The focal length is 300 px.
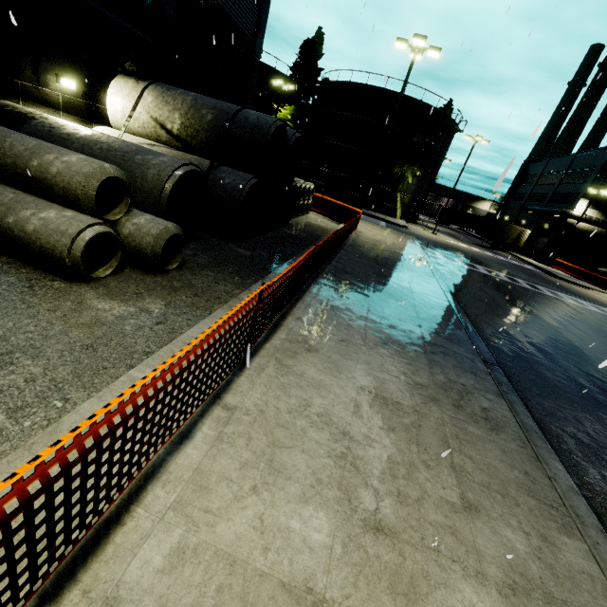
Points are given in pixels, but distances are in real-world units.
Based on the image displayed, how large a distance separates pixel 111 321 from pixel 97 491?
2.93m

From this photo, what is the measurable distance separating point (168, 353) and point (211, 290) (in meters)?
2.37

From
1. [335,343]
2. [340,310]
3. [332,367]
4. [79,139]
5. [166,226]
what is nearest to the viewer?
[332,367]

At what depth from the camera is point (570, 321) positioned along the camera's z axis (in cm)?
1359

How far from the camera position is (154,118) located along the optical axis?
9.52 meters

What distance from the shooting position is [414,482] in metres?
3.10

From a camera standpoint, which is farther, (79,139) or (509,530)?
(79,139)

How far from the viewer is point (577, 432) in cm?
536

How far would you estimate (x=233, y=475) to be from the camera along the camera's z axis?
2.62m

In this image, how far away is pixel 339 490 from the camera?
278cm

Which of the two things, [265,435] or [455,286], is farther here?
[455,286]

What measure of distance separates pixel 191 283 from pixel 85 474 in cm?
467

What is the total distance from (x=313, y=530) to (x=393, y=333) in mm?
4408

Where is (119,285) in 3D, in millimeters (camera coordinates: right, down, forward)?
(-3132, -316, 5180)

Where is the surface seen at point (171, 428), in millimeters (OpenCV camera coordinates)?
(-1118, 1054, 2564)

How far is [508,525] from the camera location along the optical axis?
2955mm

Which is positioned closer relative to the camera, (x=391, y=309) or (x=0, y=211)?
(x=0, y=211)

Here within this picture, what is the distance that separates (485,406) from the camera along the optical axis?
477 cm

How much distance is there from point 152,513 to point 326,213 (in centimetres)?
1958

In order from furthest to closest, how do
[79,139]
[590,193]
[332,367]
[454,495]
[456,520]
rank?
[590,193], [79,139], [332,367], [454,495], [456,520]

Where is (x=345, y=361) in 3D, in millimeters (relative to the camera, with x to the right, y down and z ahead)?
(663, 917, 4770)

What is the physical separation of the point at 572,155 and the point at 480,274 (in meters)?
42.8

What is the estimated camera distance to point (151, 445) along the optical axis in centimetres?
232
